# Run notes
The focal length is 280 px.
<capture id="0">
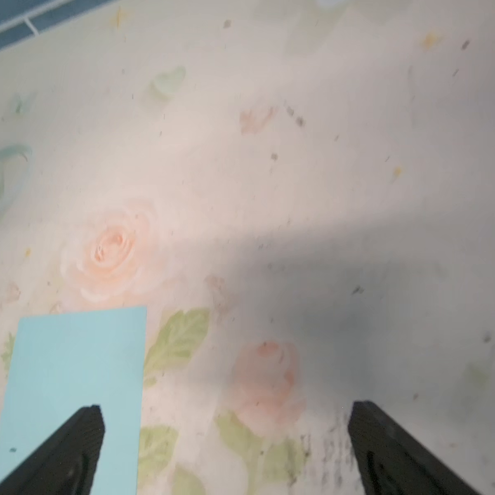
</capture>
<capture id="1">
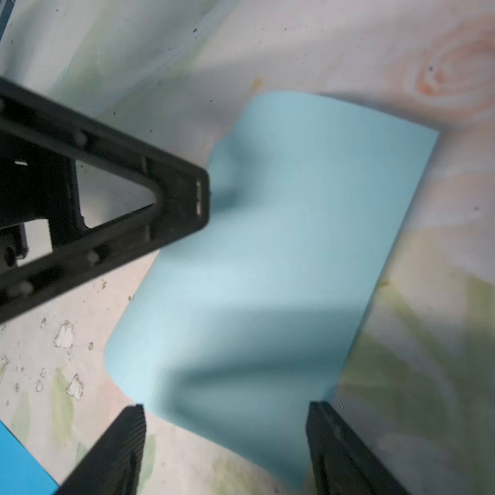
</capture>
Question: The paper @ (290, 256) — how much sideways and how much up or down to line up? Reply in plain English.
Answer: 2.8 cm right and 3.8 cm up to line up with the paper @ (290, 256).

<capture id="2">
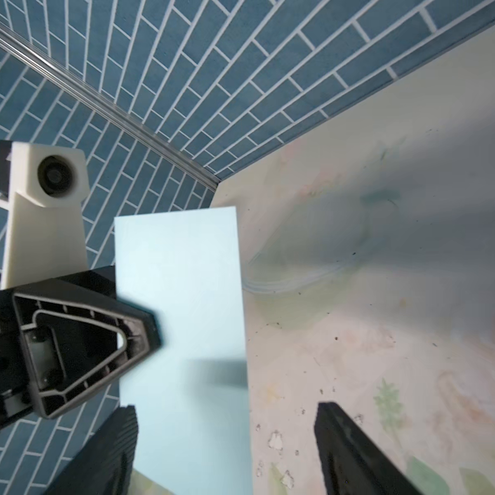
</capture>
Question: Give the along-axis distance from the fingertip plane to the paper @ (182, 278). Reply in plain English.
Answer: 3.9 cm forward.

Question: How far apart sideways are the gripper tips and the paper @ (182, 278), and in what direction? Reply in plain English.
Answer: From here, 1.6 cm left.

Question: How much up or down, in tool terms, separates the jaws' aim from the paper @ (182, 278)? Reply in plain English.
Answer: The paper @ (182, 278) is 2.7 cm up.

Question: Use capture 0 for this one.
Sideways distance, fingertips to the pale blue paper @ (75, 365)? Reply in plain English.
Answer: My estimate is 10.8 cm left.

